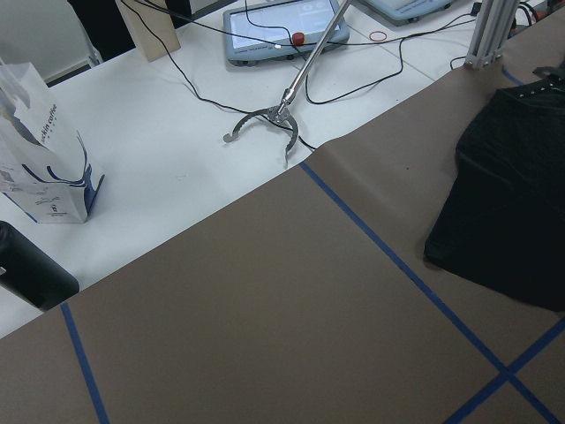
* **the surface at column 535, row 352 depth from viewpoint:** 464 mm
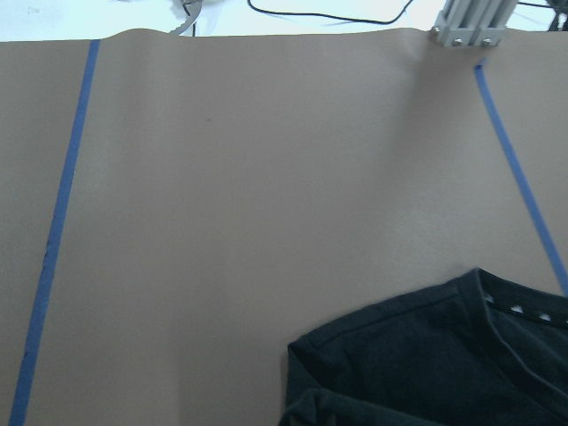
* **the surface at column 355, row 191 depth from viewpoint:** 361 mm
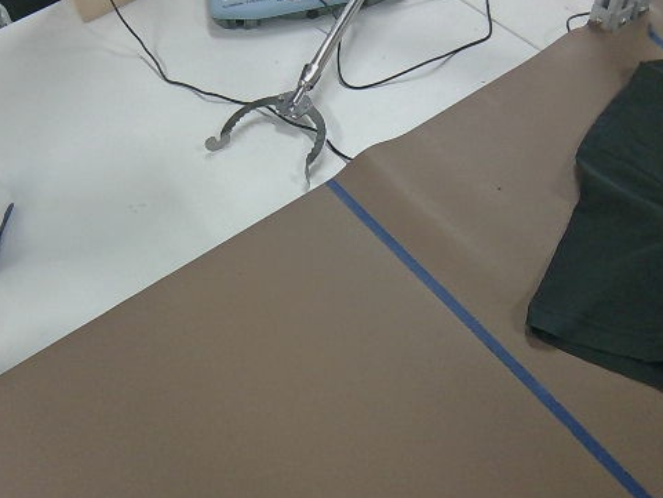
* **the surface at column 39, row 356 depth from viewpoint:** 560 mm
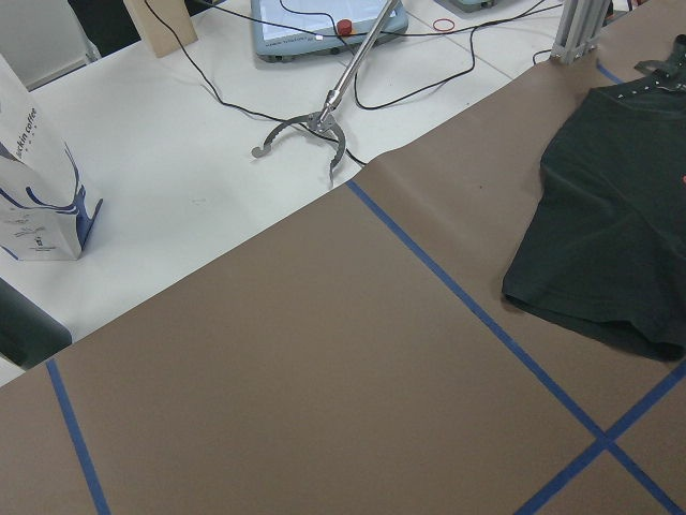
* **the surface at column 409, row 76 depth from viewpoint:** 908 mm
